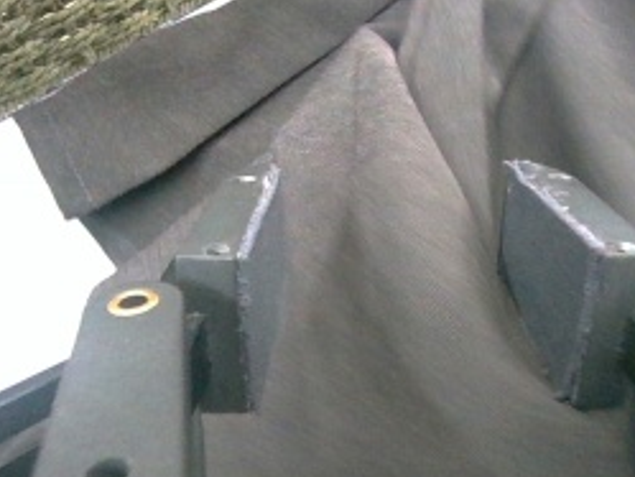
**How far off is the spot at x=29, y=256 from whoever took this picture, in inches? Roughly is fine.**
9 in

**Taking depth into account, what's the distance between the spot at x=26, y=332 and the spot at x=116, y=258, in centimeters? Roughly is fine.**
4 cm

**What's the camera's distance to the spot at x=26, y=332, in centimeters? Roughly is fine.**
21 cm

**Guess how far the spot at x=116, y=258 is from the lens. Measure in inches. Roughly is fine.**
9 in

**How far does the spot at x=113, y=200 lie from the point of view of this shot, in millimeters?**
220 mm

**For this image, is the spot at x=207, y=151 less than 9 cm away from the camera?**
no

